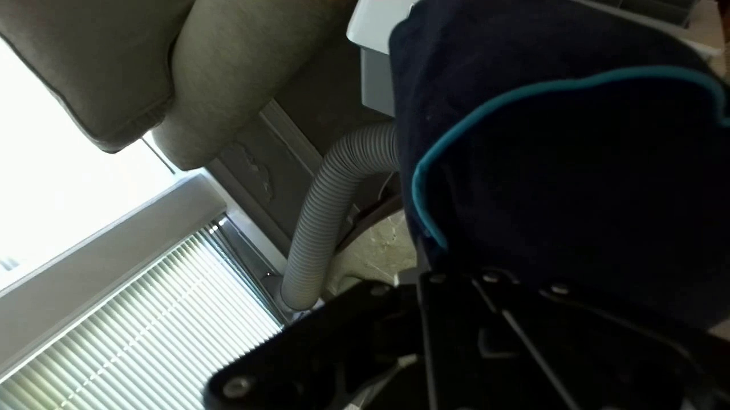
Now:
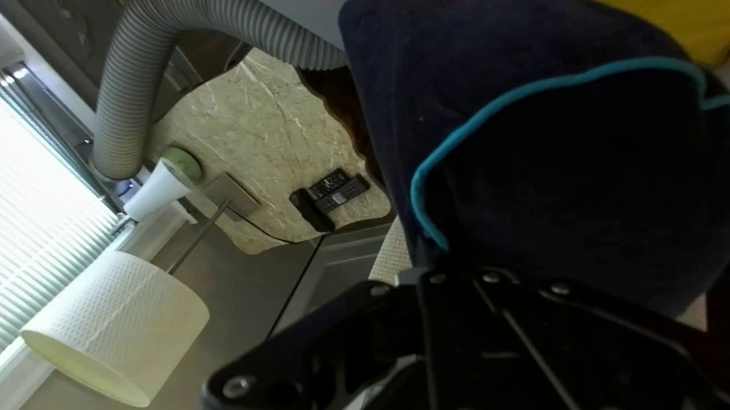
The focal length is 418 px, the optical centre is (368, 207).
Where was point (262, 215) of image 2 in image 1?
hidden
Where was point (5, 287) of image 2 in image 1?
out of view
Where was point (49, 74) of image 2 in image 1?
[243, 220]
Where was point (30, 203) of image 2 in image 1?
[228, 337]
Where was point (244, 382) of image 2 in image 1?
on the gripper
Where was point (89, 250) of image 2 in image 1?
hidden
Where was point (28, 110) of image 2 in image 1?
[228, 252]
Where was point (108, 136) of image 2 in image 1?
[297, 272]
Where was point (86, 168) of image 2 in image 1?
[271, 301]
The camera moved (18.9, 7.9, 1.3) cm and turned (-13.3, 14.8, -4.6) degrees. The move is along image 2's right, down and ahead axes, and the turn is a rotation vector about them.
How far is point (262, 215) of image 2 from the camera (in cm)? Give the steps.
Same point in image 1: hidden, so can't triangulate
Depth ≈ 136.4 cm
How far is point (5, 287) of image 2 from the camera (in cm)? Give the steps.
Same point in image 1: out of view, so can't triangulate
Depth ≈ 117.4 cm
